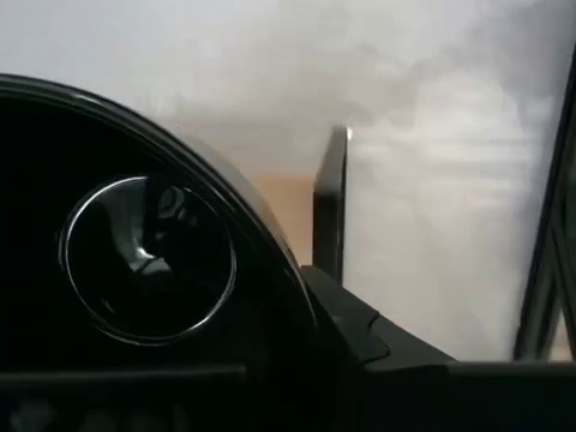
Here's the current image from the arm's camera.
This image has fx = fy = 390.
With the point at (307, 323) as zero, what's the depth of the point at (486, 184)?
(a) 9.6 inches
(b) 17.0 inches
(a) 9.6 inches
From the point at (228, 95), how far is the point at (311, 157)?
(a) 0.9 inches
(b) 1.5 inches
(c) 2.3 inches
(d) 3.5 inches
(d) 3.5 inches
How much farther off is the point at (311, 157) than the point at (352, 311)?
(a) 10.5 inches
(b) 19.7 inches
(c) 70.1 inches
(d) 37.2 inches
(a) 10.5 inches
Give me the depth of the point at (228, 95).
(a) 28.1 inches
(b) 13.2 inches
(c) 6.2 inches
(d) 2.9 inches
(b) 13.2 inches
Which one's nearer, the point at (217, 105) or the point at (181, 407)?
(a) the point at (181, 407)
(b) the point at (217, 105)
(a) the point at (181, 407)
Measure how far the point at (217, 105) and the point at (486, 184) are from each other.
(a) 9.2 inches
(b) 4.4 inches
(a) 9.2 inches
